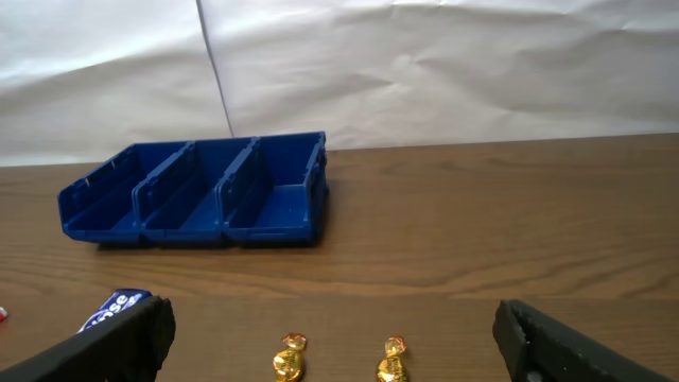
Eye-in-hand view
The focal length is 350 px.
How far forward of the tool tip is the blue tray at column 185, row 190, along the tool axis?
0.337 meters.
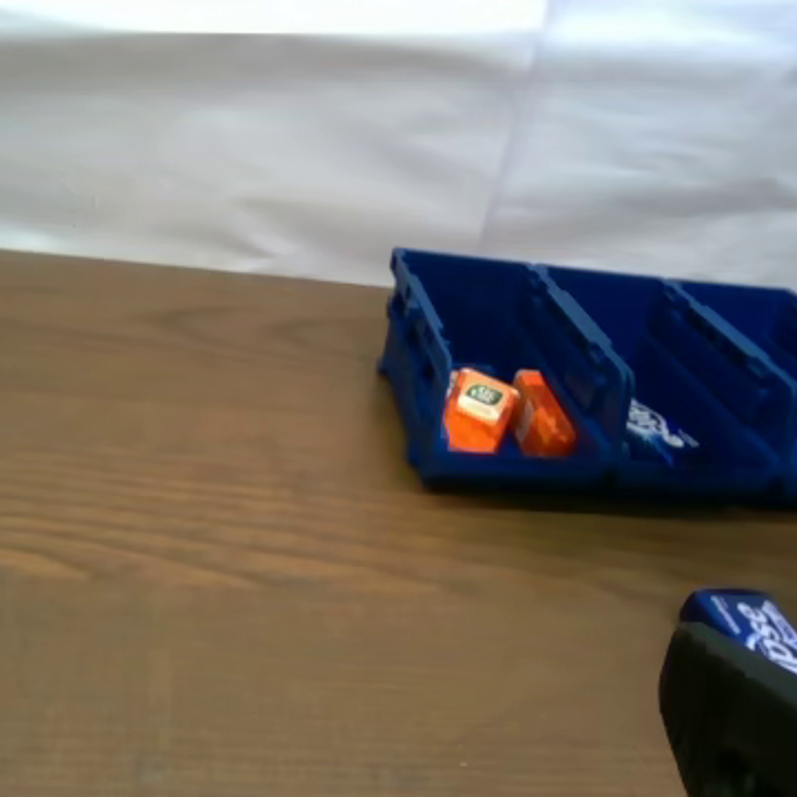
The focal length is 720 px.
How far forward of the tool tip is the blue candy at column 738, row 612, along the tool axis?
0.179 meters.
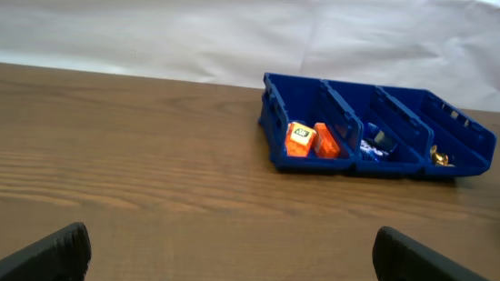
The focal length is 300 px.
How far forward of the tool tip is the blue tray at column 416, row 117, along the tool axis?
0.315 meters.
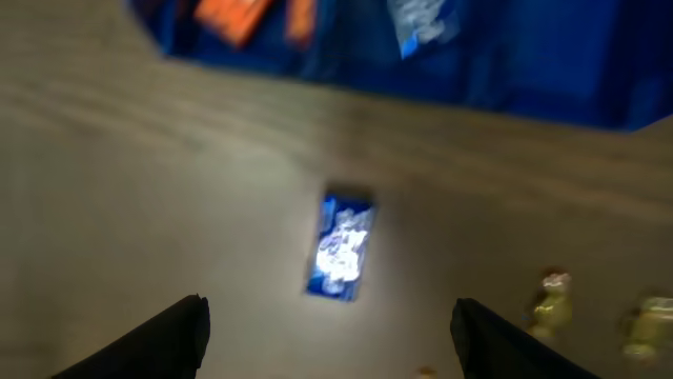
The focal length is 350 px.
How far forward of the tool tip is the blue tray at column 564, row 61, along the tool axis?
0.182 meters.
